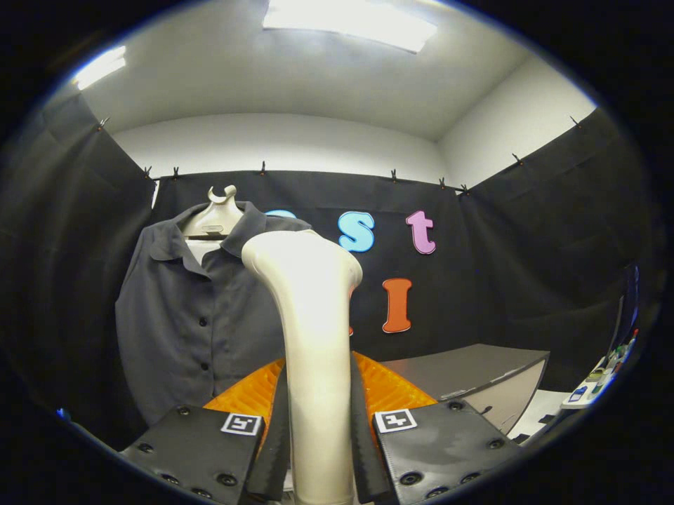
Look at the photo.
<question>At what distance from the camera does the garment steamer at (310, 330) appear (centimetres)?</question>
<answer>About 11.6 cm</answer>
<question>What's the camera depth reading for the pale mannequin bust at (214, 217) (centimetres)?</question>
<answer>About 45.5 cm</answer>
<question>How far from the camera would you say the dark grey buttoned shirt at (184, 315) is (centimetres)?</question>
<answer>About 34.1 cm</answer>
